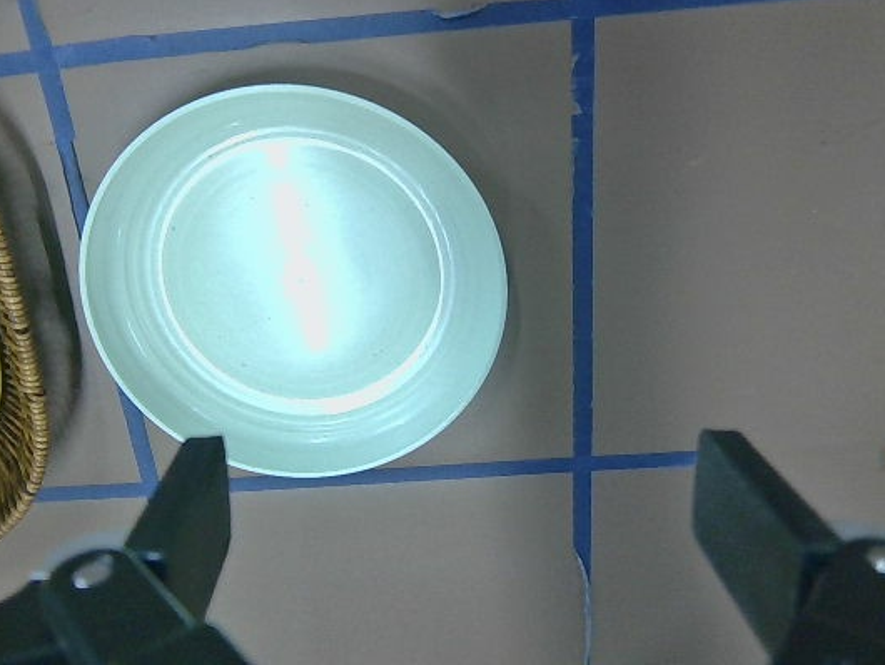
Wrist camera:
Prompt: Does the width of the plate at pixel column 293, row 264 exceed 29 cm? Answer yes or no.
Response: no

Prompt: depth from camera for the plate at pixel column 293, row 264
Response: 37.5 cm

